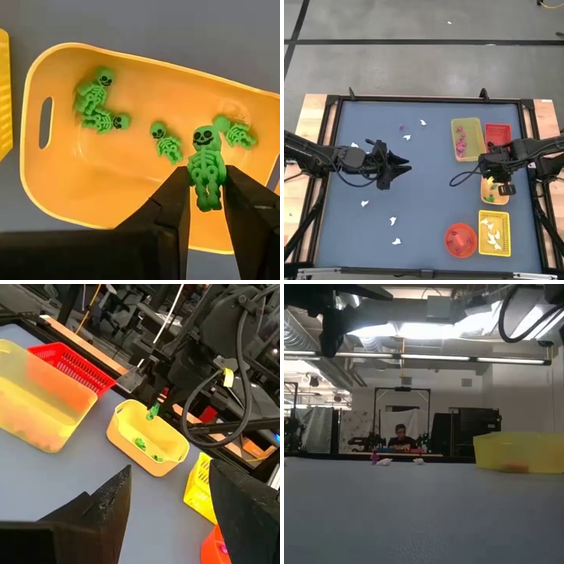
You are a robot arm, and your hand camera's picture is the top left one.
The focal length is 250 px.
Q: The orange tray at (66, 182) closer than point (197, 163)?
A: nope
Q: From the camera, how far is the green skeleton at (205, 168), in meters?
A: 0.094 m
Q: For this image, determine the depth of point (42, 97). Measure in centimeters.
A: 15.2 cm
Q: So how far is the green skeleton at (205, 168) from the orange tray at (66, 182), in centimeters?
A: 11.5 cm
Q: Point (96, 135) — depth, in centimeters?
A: 20.0 cm
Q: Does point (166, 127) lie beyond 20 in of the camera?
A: nope
